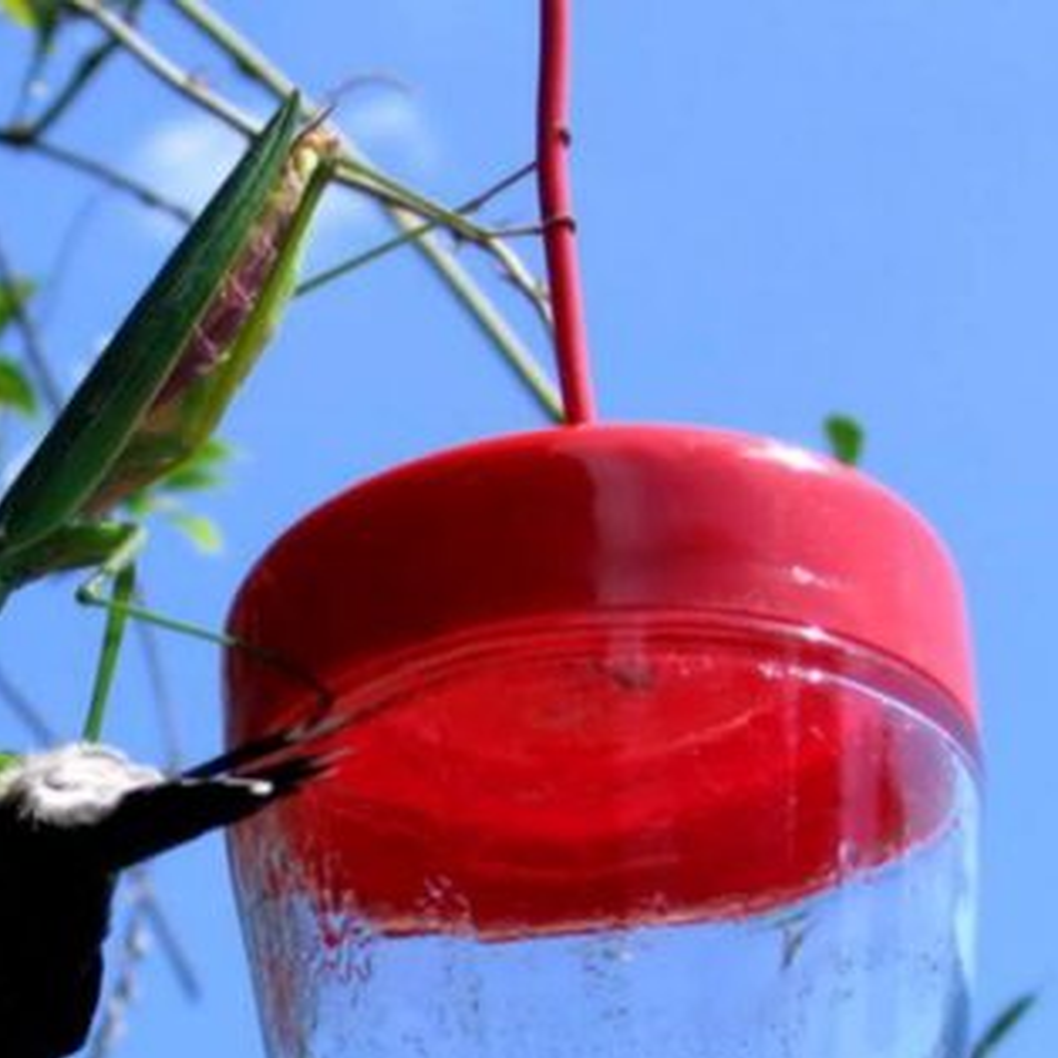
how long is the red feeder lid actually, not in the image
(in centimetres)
7.3 cm
